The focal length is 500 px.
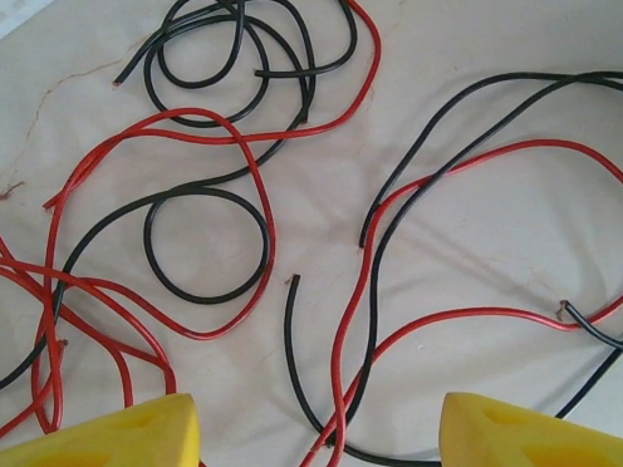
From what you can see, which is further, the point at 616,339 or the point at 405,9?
the point at 405,9

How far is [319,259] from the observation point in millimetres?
225

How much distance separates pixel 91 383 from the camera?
214mm

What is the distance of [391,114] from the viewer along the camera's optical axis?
0.780ft

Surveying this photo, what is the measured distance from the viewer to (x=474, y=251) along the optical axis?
225 millimetres

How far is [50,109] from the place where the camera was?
0.238 metres

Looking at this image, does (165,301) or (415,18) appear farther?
(415,18)

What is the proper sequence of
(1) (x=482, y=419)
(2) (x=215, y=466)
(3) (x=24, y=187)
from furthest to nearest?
(3) (x=24, y=187), (2) (x=215, y=466), (1) (x=482, y=419)

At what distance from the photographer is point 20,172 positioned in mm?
233

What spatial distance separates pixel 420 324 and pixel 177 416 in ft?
0.503

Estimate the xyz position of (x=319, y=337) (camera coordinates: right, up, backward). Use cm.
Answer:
(0.4, -4.6, -21.8)

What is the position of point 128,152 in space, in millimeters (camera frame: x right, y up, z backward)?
(-87, 38, -234)

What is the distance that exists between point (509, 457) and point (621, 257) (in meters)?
0.197

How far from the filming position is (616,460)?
0.214 ft

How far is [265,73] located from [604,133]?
0.165m

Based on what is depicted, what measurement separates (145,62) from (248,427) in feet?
0.576

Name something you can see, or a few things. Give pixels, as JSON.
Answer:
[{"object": "red cable", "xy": [348, 313]}, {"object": "black cable", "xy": [293, 364]}]

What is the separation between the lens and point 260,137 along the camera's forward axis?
0.748 ft
